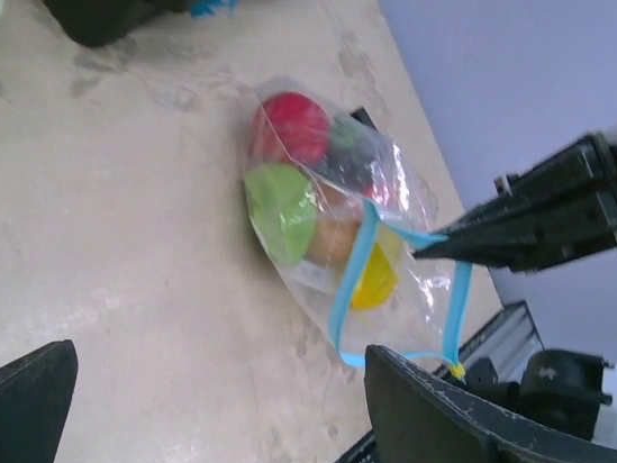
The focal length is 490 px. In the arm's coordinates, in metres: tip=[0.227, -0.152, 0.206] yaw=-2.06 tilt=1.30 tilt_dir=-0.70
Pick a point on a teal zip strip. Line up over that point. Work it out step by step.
Teal zip strip: pixel (419, 241)
Going straight down, the gripper lands at: (33, 409)
Offset right in the image: about 0.212 m
Offset up in the image: about 0.122 m
Image right, in the arm's axes = (cos(yaw), sin(yaw)) = (cos(-2.06), sin(-2.06)) = (-0.470, -0.883)
Image up, in the arm's axes = (-sin(yaw), cos(yaw)) = (0.883, -0.470)
Move = offset right * image right + offset up * image up = 0.212 * (-0.470, -0.883) + 0.122 * (0.883, -0.470) = (0.008, -0.245) m
New position = tip + move = (0.227, -0.152) + (0.008, -0.245) = (0.235, -0.397) m
Length of the move = sqrt(0.008^2 + (-0.245)^2) = 0.245 m
Lined up before the move (within 0.02 m)? 0.245 >= 0.02, so no
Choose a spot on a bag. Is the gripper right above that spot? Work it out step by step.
Bag: pixel (343, 208)
Going straight down, the gripper lands at: (33, 409)
Offset right in the image: about 0.172 m
Offset up in the image: about 0.151 m
Image right, in the arm's axes = (cos(yaw), sin(yaw)) = (cos(-2.06), sin(-2.06)) = (-0.470, -0.883)
Image up, in the arm's axes = (-sin(yaw), cos(yaw)) = (0.883, -0.470)
Move = offset right * image right + offset up * image up = 0.172 * (-0.470, -0.883) + 0.151 * (0.883, -0.470) = (0.052, -0.223) m
New position = tip + move = (0.227, -0.152) + (0.052, -0.223) = (0.279, -0.375) m
Length of the move = sqrt(0.052^2 + (-0.223)^2) = 0.229 m
Lined up (within 0.02 m)? 0.229 >= 0.02, so no
